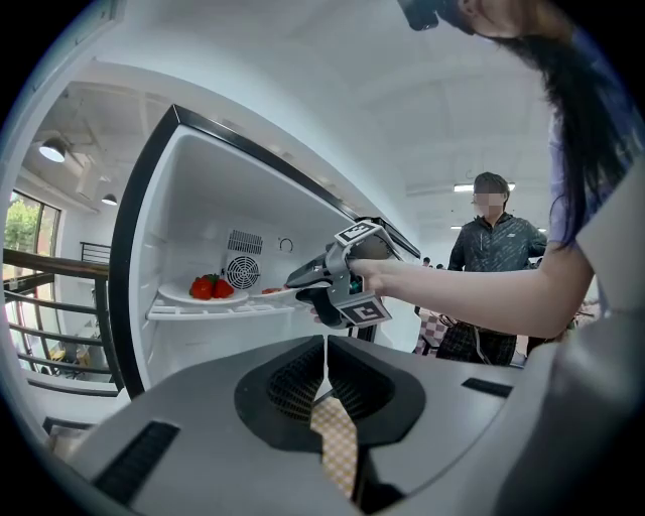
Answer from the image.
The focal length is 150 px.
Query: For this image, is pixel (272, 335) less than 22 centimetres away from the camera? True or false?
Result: false
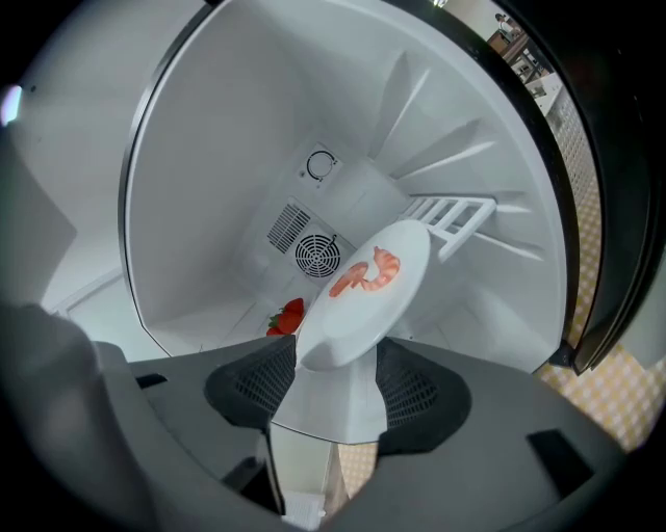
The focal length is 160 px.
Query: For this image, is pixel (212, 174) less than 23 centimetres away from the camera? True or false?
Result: true
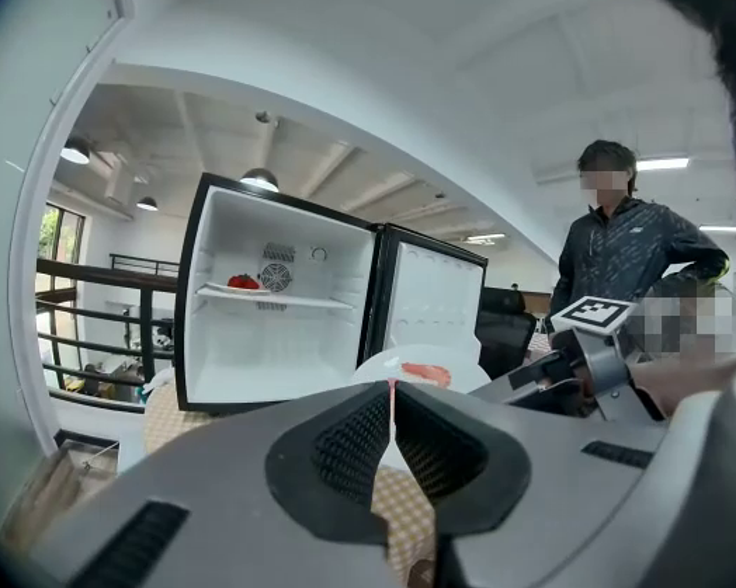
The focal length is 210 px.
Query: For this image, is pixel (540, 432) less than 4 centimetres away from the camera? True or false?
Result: false
